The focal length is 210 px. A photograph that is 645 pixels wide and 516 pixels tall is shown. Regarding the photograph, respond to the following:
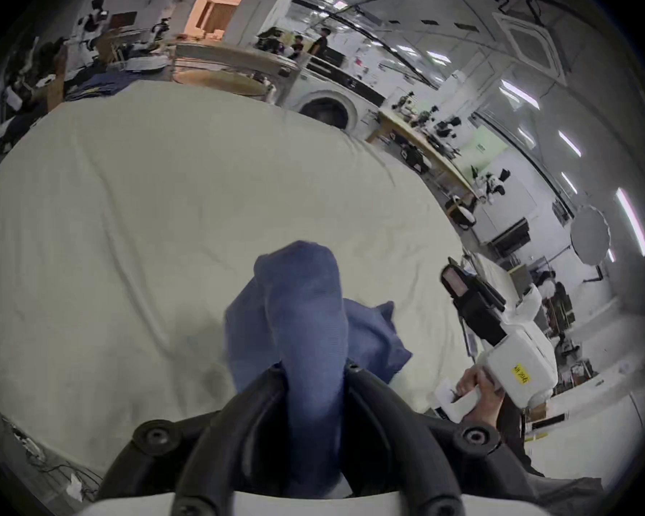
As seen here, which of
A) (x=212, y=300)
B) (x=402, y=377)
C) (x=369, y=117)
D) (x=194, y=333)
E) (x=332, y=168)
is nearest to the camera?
(x=194, y=333)

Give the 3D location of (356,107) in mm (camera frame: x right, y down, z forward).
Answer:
(235, -992, 1114)

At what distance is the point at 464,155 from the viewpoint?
3.900 meters

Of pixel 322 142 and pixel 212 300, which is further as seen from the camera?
pixel 322 142

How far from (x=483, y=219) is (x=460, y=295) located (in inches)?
197.28

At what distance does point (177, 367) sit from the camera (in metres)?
0.170

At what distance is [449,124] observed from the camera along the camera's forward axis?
121.84 inches

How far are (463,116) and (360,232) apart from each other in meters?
7.238

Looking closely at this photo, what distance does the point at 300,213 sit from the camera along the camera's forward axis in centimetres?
40.7

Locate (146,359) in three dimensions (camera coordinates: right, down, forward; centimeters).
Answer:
(-19.5, 11.2, 15.2)

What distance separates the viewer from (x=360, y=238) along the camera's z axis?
46.5cm

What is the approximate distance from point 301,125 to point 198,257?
0.694m

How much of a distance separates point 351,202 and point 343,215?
70 millimetres

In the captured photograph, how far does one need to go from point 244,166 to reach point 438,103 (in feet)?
22.949

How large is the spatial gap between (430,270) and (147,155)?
780mm

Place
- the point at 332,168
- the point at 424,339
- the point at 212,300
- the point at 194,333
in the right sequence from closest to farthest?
the point at 194,333, the point at 212,300, the point at 424,339, the point at 332,168

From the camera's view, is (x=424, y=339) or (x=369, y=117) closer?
(x=424, y=339)

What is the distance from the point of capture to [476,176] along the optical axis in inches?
119.69

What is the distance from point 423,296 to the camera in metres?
0.488

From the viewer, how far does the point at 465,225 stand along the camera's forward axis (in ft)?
11.510

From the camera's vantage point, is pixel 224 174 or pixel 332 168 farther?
pixel 332 168

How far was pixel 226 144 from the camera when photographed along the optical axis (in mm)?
413

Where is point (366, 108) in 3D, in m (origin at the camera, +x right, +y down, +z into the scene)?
(0.302, -1.001, 1.128)
